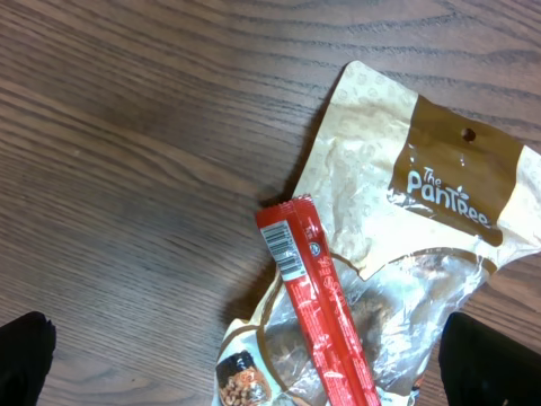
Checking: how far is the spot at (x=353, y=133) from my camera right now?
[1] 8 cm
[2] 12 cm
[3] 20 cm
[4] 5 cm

3

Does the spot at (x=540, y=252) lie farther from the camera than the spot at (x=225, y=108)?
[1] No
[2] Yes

2

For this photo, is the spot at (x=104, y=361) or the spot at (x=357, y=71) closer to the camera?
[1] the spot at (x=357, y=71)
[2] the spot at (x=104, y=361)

1

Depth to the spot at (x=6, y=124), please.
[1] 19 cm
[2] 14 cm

1

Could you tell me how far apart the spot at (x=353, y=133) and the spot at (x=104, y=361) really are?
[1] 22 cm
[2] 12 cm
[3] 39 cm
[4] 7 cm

1

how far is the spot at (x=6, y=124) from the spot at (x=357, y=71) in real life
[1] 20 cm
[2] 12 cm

1

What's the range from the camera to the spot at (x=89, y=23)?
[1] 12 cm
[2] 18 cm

2

